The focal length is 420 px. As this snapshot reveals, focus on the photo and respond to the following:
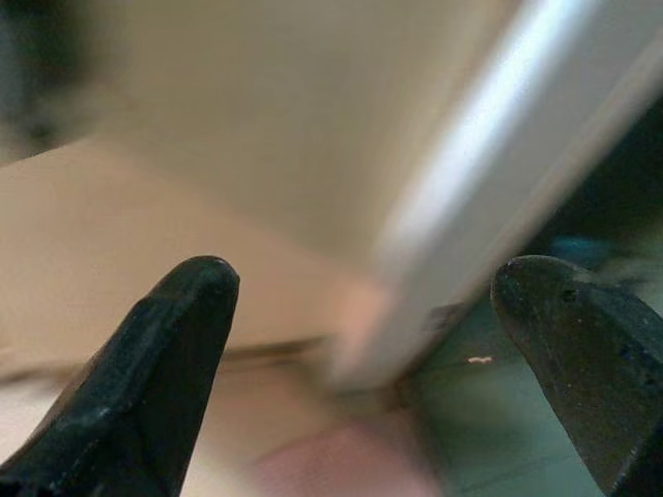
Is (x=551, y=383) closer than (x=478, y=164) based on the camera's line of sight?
Yes

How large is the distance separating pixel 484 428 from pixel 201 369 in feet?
2.948

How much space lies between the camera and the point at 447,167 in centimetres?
52.8

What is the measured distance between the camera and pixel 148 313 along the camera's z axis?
0.227 ft

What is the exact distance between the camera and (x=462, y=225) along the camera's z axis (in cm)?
56.0

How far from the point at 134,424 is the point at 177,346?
0.013 m

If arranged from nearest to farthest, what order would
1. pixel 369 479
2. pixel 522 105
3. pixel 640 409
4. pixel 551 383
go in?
1. pixel 640 409
2. pixel 551 383
3. pixel 522 105
4. pixel 369 479

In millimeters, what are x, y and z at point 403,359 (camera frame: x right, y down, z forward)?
(147, 235, 858)

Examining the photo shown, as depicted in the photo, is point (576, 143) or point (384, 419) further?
point (384, 419)

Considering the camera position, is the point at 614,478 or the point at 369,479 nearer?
the point at 614,478

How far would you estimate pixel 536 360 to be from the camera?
88 millimetres

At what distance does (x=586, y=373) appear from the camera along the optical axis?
72mm

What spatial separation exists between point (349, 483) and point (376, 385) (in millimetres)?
206

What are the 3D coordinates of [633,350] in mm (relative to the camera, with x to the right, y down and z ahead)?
(45, 16, 62)

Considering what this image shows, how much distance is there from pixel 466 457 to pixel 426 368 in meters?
0.179

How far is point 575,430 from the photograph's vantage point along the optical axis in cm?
7.7

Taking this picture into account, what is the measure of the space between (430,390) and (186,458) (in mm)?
868

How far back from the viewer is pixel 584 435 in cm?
7.4

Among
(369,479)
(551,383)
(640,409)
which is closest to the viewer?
(640,409)

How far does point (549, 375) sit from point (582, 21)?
42.3 cm

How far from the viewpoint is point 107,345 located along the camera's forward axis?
0.065m

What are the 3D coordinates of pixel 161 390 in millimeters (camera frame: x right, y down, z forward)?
(-26, 22, 63)

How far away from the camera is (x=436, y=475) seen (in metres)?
0.806
